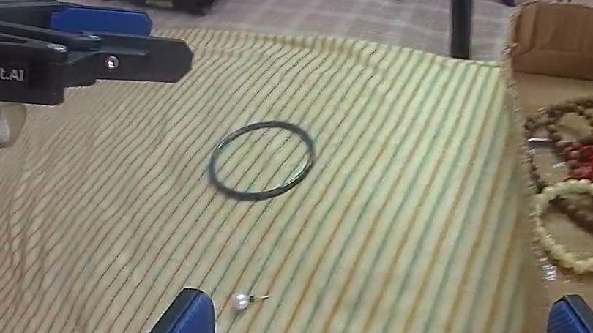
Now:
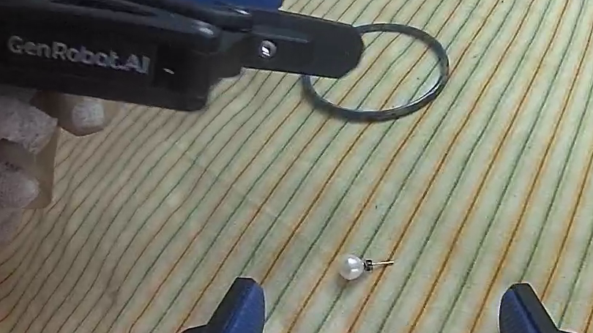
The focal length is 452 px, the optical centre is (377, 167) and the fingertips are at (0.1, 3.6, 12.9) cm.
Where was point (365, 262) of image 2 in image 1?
[249, 297]
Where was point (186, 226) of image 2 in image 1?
[132, 278]
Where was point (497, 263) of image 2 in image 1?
[339, 294]
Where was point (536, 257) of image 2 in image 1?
[367, 289]
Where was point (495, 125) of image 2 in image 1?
[343, 197]
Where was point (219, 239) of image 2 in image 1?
[155, 286]
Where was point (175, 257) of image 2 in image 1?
[126, 302]
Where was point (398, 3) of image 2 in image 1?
[282, 102]
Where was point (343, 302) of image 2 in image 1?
[236, 324]
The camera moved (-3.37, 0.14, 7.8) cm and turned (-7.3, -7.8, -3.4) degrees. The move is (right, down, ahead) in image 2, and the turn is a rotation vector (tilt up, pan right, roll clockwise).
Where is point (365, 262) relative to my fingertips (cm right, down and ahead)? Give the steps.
Match in image 1: (249, 297)
Lens distortion: too large to triangulate
Depth ≈ 15.7 cm
Right of the camera = (x - centre x) * depth / focal length = (365 - 377) * 15.7 / 452 = -0.4 cm
Down from the camera = (y - centre y) * depth / focal length = (262 - 167) * 15.7 / 452 = 3.3 cm
From the fingertips = (right, down, depth) - fingertips = (-0.4, 3.3, 15.7) - (0.1, 3.6, 12.9) = (-0.5, -0.3, 2.8) cm
Between the fingers? no
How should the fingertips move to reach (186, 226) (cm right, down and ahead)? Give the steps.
Match in image 1: (132, 278)
Lens distortion: too large to triangulate
Depth ≈ 17.6 cm
Right of the camera ≈ -8.0 cm
Down from the camera ≈ 2.5 cm
From the fingertips = (right, down, depth) - fingertips = (-8.0, 2.5, 17.6) - (0.1, 3.6, 12.9) = (-8.1, -1.1, 4.7) cm
Between the fingers? no
